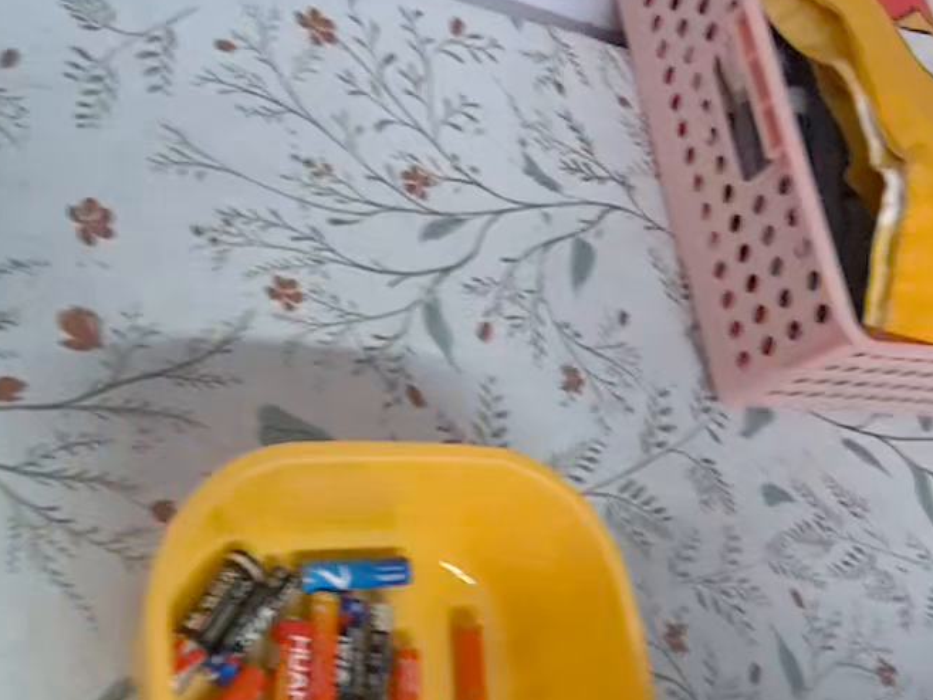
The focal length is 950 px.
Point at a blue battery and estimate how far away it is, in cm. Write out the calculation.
Location: (334, 572)
Opposite edges: (300, 574), (412, 574)
Span in pixels = 412 − 300 = 112 px
Actual span ≈ 4.0 cm
Distance from the camera = focal length × actual span / span in pixels = 950 × 4.0 / 112 = 33.9 cm
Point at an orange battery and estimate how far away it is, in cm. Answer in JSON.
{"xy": [466, 619], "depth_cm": 34.6}
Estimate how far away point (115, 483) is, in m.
0.307
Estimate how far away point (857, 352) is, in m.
0.400
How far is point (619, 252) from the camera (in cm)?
44.8
